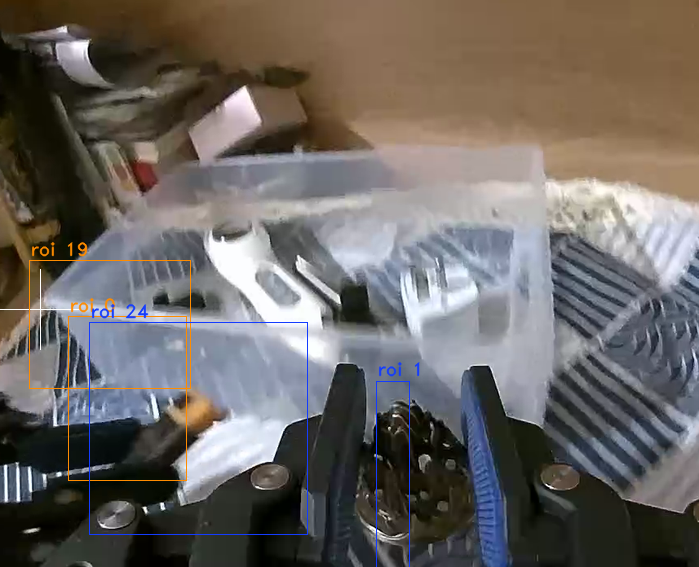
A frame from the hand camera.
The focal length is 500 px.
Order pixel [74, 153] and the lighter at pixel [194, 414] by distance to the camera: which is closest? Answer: lighter at pixel [194, 414]
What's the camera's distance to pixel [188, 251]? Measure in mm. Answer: 372
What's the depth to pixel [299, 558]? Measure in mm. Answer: 68
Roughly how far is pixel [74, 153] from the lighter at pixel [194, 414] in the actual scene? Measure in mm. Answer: 309
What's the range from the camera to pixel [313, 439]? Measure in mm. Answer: 95
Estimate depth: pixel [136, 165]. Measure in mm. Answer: 392
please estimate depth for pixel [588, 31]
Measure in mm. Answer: 289
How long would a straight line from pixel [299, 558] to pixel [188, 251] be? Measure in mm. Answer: 332
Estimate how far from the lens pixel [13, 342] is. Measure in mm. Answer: 348
